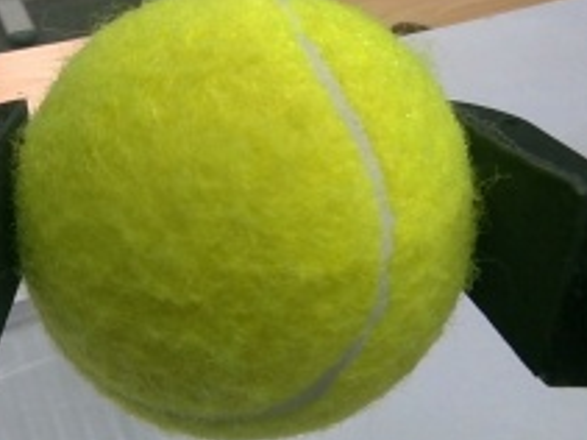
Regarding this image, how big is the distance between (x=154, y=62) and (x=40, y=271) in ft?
0.115

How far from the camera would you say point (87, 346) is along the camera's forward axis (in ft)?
0.273

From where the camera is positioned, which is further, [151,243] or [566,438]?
[566,438]

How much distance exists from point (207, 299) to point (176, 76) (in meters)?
0.029

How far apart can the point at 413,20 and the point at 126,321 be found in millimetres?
527

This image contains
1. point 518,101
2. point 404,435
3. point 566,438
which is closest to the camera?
point 404,435

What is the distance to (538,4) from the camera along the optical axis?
22.51 inches

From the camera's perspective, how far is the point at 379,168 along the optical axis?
78mm

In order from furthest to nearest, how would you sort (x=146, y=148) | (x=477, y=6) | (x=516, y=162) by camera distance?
1. (x=477, y=6)
2. (x=516, y=162)
3. (x=146, y=148)

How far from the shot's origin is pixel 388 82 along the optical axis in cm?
8.3

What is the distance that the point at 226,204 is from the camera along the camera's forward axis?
73 mm

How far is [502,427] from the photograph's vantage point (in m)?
0.283

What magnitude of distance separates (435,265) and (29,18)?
1633 millimetres

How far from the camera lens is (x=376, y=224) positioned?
3.07 inches

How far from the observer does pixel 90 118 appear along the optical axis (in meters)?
0.077

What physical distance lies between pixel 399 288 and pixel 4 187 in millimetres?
60

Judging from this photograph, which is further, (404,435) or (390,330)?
(404,435)

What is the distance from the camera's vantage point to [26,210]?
0.281 ft

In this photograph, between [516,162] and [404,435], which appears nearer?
[516,162]

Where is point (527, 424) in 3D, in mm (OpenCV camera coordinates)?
(100, 89, 287)

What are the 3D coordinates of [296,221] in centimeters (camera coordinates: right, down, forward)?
(0.0, 0.0, 7.4)

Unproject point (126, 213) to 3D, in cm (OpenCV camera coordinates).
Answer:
(-2.1, -0.1, 7.5)

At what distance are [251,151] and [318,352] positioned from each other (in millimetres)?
27
